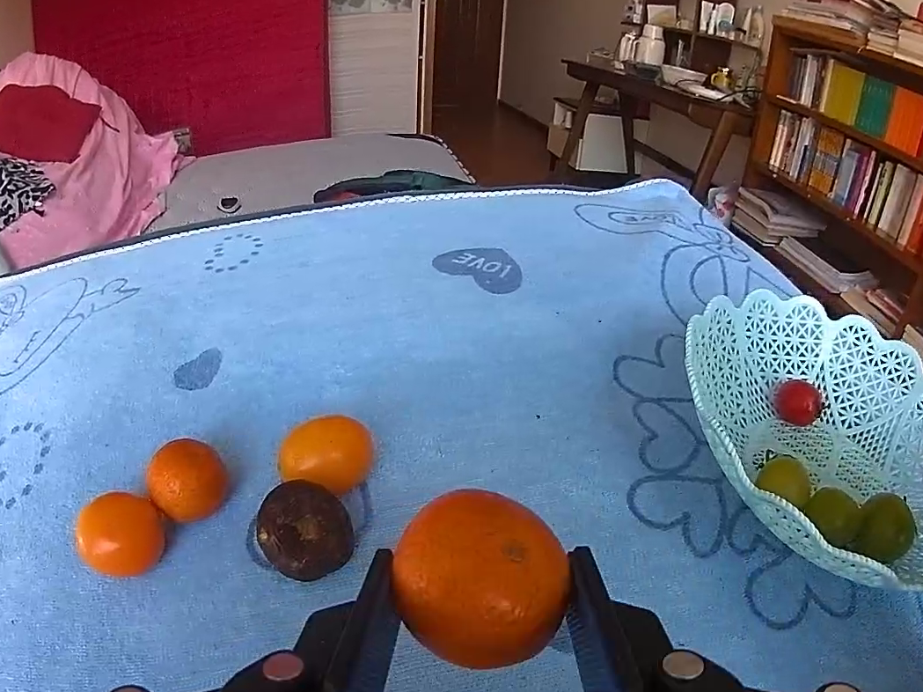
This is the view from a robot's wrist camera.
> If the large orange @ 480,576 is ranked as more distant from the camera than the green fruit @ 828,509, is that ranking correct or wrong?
wrong
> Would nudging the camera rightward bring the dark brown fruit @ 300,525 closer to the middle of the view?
no
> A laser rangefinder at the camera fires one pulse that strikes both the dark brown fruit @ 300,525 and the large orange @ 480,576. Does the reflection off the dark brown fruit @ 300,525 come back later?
yes
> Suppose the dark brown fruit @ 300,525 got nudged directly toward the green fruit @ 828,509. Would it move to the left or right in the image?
right
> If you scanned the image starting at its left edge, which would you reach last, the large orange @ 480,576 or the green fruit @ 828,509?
the green fruit
